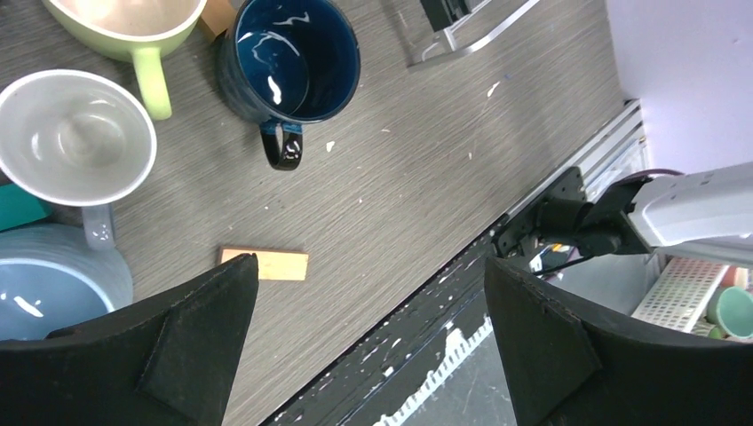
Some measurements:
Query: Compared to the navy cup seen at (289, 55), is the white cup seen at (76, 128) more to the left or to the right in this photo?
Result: Left.
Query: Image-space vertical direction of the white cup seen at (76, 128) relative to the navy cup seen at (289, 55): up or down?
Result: Down.
